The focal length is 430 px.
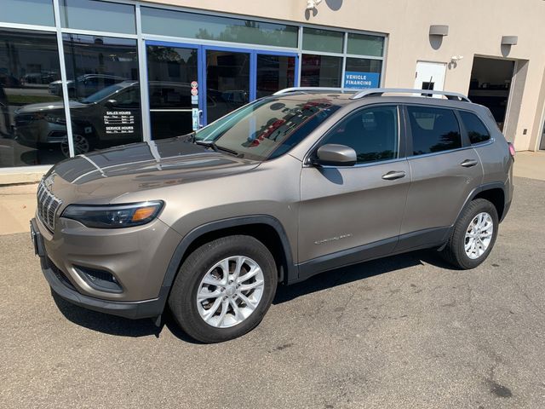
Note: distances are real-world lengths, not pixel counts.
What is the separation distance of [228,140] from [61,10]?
4.80m

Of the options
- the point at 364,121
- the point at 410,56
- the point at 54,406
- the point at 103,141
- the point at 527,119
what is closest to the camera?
the point at 54,406

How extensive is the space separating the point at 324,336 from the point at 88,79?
20.0 feet

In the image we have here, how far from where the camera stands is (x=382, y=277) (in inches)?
170

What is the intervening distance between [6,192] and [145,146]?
13.7ft

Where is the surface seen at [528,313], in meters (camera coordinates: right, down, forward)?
(2.19, 0.94, 3.72)

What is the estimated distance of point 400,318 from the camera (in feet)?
11.7

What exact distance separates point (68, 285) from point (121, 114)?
17.5 ft

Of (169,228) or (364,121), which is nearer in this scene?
(169,228)

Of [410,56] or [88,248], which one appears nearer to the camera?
[88,248]

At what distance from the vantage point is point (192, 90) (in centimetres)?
820

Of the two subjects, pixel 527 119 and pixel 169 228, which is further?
pixel 527 119

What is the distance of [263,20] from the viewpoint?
861 centimetres

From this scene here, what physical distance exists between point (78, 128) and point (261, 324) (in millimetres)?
5574

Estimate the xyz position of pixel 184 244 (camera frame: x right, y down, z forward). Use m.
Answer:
(-0.56, 0.26, 2.75)

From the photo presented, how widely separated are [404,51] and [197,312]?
31.5ft

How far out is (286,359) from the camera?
298cm

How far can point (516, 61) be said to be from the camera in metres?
13.4

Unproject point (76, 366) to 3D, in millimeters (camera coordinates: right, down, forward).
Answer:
(-1273, 1052, 2811)

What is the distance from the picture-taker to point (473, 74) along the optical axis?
54.9 ft

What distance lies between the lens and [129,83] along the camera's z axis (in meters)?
7.56

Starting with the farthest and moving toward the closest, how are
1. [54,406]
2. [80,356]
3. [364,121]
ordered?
[364,121], [80,356], [54,406]

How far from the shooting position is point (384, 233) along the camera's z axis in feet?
12.3
